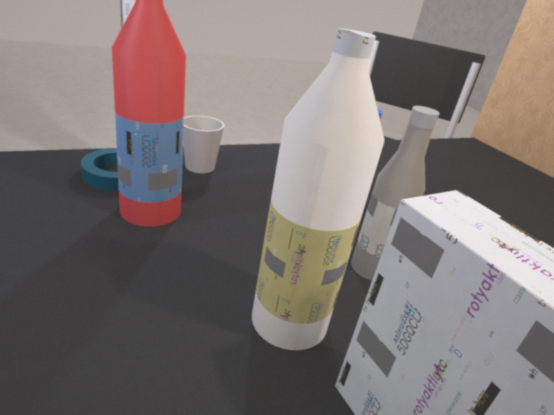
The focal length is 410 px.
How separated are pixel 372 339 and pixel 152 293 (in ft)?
0.856

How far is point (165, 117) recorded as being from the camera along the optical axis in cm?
51.3

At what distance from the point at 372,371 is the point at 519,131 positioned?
98.7cm

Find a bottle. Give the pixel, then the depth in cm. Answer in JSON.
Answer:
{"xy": [394, 189], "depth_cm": 49.0}

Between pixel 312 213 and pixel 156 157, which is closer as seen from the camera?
pixel 312 213

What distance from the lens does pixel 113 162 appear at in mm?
724

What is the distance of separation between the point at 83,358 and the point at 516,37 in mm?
1212

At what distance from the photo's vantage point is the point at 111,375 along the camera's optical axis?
1.239 feet

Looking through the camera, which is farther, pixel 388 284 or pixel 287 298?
pixel 287 298

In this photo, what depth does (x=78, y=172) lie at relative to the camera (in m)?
0.686

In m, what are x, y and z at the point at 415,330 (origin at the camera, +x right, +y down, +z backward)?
(0.102, 0.091, -0.300)

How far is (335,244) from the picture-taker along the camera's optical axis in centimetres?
36.9

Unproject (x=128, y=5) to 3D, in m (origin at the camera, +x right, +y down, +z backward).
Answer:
(-0.544, -0.742, -1.495)

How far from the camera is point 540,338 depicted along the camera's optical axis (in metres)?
0.221

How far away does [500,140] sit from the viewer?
1.136 metres

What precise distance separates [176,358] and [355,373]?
17.4cm

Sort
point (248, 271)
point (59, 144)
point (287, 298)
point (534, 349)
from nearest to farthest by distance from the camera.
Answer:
point (534, 349) → point (287, 298) → point (248, 271) → point (59, 144)

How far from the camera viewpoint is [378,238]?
52.5 cm

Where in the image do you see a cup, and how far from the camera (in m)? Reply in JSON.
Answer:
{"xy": [201, 142], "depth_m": 0.711}
